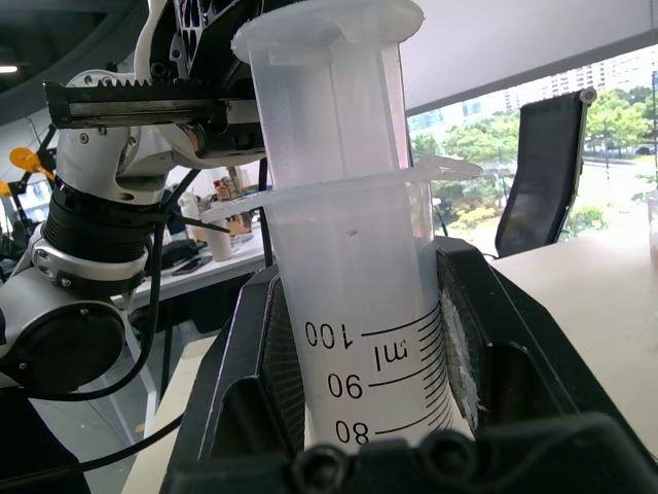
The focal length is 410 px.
the surface at [430, 304] camera depth: 8.0 centimeters
the surface at [461, 332] depth estimate: 7.2 centimeters
the surface at [396, 265] depth from viewpoint: 7.4 centimeters
